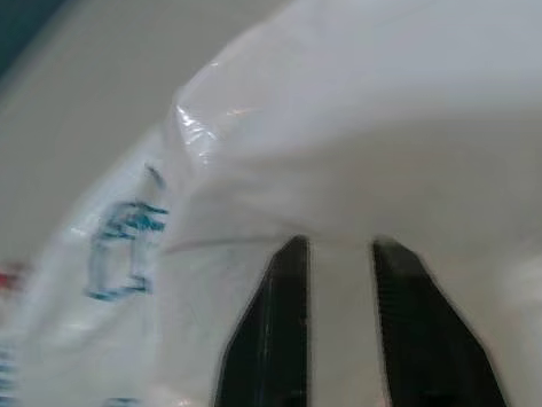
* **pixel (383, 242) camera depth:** 3.9 in
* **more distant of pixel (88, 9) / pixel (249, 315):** Pixel (88, 9)
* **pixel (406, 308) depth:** 3.1 in
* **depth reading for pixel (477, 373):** 2.7 in
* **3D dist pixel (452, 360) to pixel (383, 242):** 1.3 in
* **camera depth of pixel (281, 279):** 3.5 in
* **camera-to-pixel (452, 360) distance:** 2.8 in
